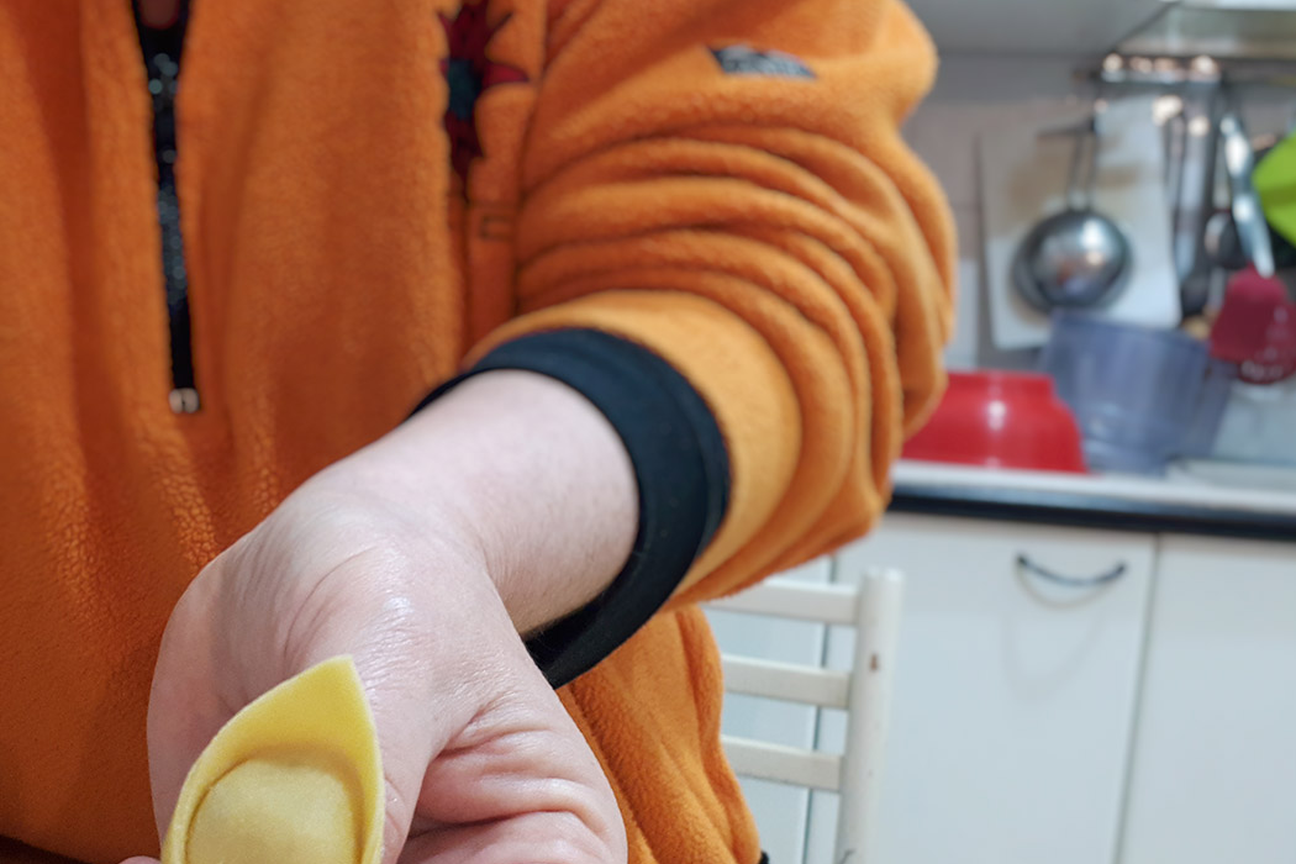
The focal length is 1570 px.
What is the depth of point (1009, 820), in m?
1.385
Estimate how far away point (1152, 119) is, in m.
1.617
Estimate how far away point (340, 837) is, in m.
0.433
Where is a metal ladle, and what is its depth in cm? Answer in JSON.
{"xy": [1074, 245], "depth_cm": 162.3}
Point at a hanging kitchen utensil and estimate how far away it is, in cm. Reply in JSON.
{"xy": [1255, 286], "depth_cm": 157.0}
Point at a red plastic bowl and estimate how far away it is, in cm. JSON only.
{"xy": [1000, 423], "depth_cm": 148.7}
